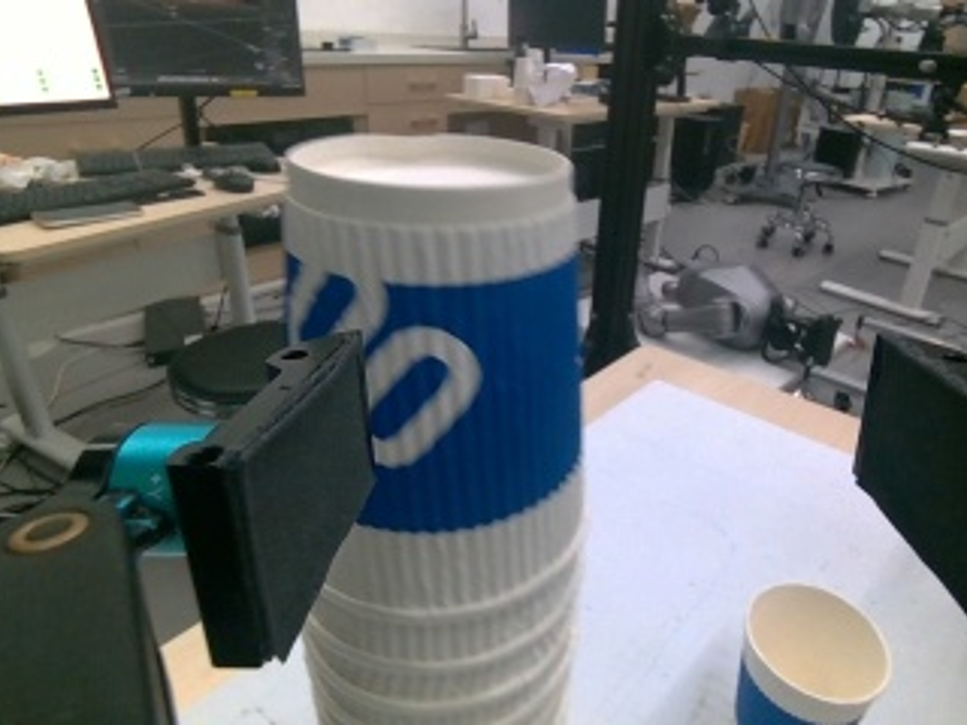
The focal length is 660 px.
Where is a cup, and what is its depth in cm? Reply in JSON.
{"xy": [817, 657], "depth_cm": 37.7}
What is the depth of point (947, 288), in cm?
292.4
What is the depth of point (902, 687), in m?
0.437
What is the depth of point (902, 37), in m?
4.249
